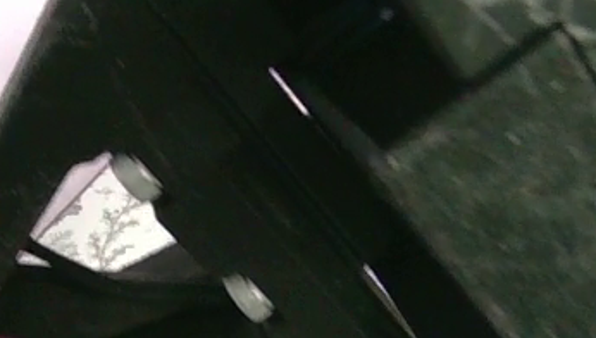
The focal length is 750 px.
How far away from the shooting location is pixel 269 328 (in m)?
0.091

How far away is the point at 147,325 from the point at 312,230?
0.033 meters

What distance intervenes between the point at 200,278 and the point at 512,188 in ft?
0.185

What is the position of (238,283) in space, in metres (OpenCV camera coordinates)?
(-0.007, 0.013, 0.087)

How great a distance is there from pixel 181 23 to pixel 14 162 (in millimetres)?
25

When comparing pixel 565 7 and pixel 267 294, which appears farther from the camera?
pixel 267 294

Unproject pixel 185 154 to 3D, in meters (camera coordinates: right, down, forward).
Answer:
(-0.012, -0.001, 0.076)

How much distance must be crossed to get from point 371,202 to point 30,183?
0.036m

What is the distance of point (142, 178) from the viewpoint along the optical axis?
0.078 meters

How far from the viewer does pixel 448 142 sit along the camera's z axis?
2.19 inches

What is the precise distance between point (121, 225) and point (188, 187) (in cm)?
49.1

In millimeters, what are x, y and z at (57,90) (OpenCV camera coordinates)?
(-24, -8, 72)

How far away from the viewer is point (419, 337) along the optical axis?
0.260 feet

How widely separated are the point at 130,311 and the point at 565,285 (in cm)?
5.9

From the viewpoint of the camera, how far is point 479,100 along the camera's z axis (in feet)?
0.178

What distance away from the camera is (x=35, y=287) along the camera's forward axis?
97mm

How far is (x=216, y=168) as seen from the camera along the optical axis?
0.077 meters

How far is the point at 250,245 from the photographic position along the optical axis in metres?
0.082

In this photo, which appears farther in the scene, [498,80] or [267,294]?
[267,294]

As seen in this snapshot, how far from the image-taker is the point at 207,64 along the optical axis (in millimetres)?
71

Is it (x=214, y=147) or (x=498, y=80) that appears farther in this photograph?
(x=214, y=147)
